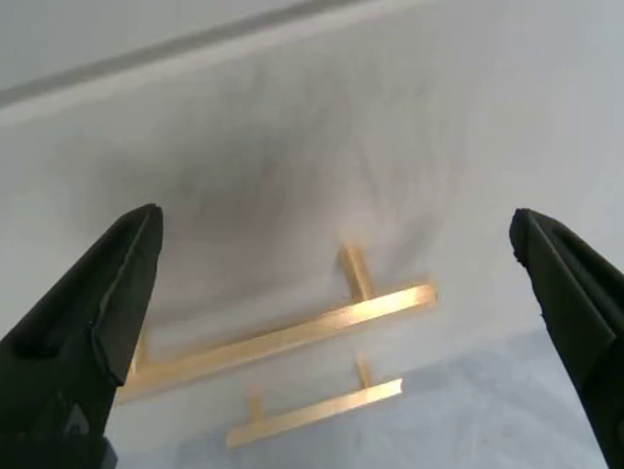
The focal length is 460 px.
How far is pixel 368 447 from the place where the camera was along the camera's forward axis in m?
0.57

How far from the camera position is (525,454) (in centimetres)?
53.9

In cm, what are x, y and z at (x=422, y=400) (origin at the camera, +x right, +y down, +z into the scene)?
(13.6, 20.5, 57.4)

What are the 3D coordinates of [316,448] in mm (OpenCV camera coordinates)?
(5, 258, 559)

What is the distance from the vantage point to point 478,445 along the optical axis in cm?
55.1

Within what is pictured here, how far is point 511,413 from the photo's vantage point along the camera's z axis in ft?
1.84

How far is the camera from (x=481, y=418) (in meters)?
0.56

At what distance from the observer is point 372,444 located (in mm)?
566

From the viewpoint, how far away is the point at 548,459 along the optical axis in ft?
1.76

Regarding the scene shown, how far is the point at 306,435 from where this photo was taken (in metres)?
0.56

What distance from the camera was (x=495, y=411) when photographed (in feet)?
1.85
